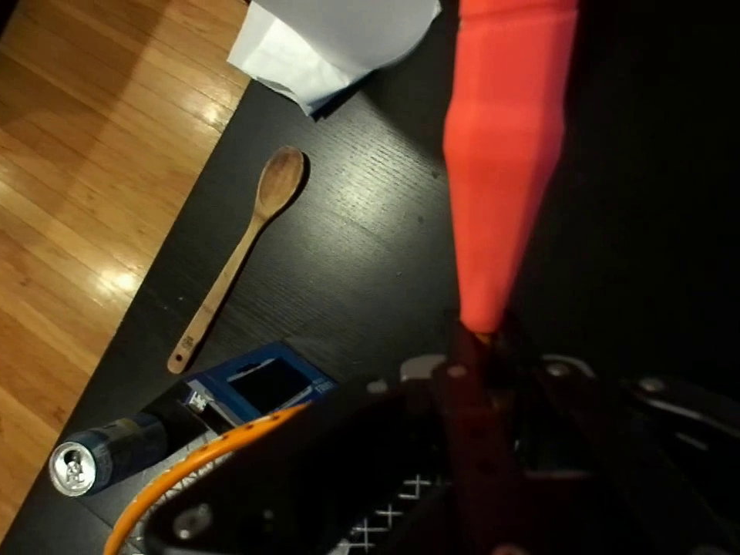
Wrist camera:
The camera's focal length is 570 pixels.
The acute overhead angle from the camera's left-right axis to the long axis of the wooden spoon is 61 degrees.
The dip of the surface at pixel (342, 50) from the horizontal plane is 72 degrees.
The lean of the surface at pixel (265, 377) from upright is 10 degrees.
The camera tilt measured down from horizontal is 76 degrees.
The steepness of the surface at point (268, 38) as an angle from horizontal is 12 degrees.
